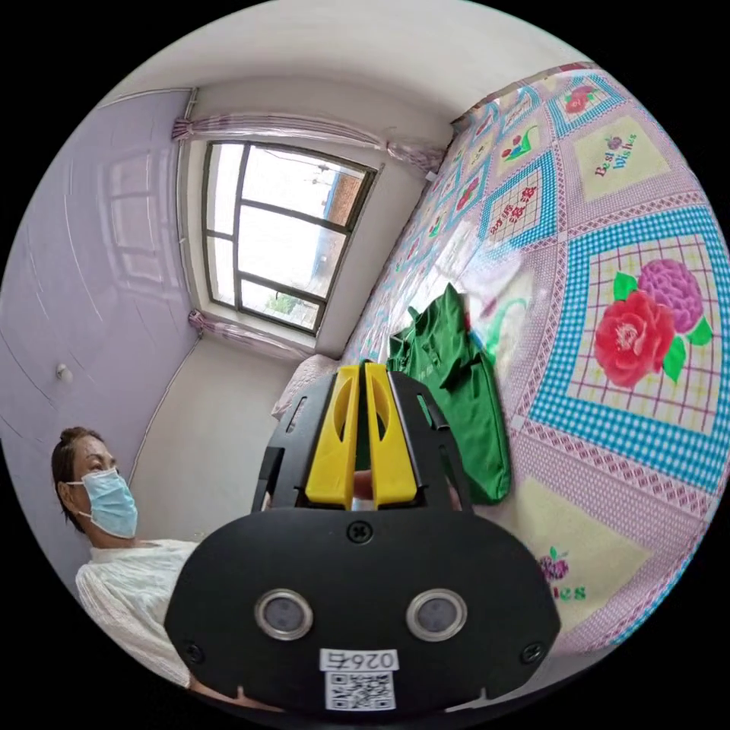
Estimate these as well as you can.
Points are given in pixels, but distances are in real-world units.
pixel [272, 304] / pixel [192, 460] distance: 2.4 metres.
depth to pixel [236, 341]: 2.8 metres.
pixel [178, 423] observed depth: 2.2 metres.
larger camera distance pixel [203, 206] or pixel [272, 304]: Pixel [272, 304].
